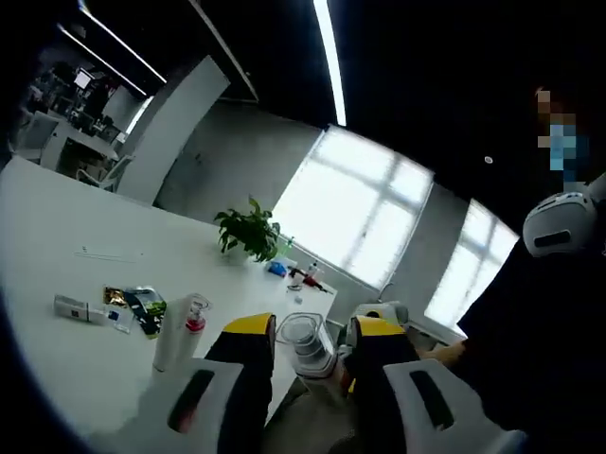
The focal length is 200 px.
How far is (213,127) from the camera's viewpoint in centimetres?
323.7

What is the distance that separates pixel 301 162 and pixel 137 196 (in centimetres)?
252.4

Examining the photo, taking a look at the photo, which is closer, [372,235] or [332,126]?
[372,235]

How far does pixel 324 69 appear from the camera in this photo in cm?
194.0

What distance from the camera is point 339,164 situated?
2683mm

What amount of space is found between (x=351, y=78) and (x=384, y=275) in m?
2.470

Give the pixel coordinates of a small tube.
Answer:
(78, 310)

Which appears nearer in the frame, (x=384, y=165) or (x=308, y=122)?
(x=384, y=165)

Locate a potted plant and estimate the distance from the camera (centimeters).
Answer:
[249,230], 104.6 centimeters

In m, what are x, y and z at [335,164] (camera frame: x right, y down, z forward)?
(0.404, -0.876, 2.693)

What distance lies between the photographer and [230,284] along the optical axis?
76.7 centimetres

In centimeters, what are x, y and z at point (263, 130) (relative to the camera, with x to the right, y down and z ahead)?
(-71.2, -159.5, 298.4)

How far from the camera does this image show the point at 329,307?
1.208m

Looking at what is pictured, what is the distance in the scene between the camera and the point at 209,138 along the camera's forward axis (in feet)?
10.455

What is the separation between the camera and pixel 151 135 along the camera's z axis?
1.910 meters

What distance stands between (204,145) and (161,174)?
1122 millimetres

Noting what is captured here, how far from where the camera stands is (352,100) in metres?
2.244

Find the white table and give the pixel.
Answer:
(47, 248)

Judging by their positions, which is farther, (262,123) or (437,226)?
(262,123)

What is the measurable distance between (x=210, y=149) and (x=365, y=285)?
10.885ft
